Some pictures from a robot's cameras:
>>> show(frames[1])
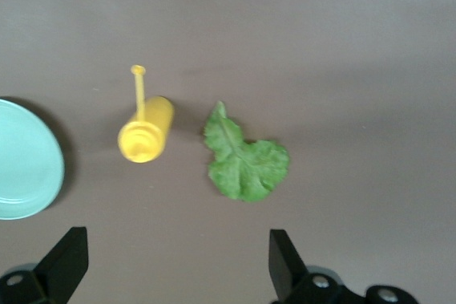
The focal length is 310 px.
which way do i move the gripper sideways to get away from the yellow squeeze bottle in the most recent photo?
Right.
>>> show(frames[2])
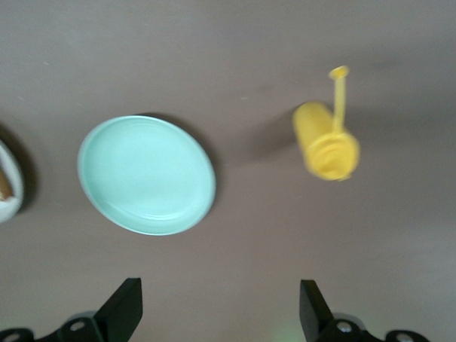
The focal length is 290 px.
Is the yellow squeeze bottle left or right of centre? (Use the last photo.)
Right.
